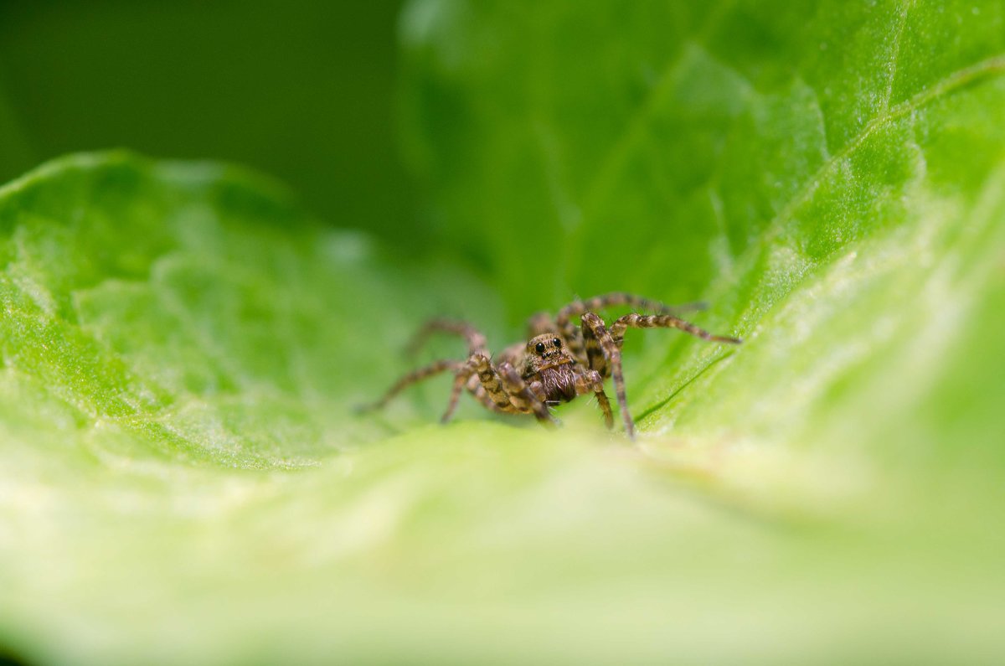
Query: How far away does the point at (327, 534) sit from the point where this was shot? A rough figure will do.
Result: 3cm
Query: What's the depth of the brown spider at (548, 359) in this frame? A rough figure will do.
Result: 6cm
Query: Looking at this photo, what's the depth of the point at (46, 248)? A rough figure will do.
Result: 4cm
Query: What is the direct line distance between the brown spider at (548, 359) and the point at (46, 248)? A rough figure will do.
Result: 2cm
Query: How far back from the lens is the point at (728, 244)? A rough figure will do.
Result: 4cm
Query: From where this photo was taken, how far away is the point at (98, 38)? A rough figure will do.
Result: 6cm
